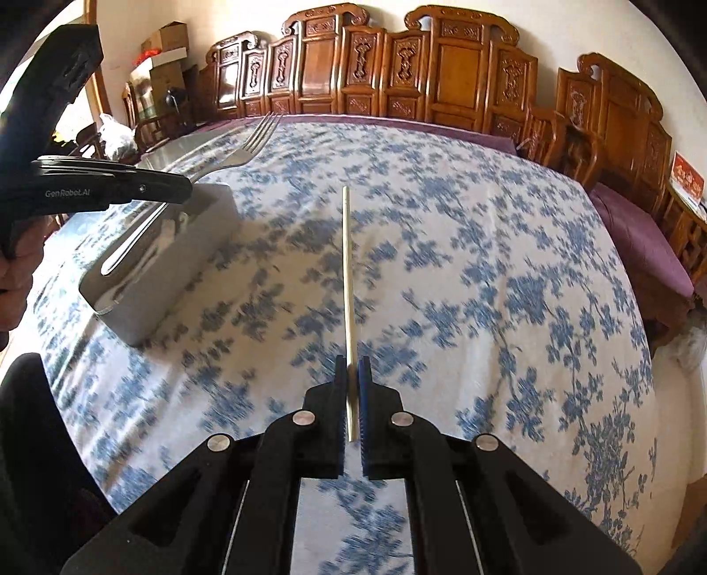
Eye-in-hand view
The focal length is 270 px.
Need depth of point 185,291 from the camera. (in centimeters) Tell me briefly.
In this image, the depth of point 185,291 is roughly 24.8 centimeters.
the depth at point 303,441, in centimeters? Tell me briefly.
Point 303,441 appears at a camera distance of 7.1 centimeters.
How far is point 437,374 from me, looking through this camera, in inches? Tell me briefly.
The estimated depth of point 437,374 from the camera is 7.3 inches.
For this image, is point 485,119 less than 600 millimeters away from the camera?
no
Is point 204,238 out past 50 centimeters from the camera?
no
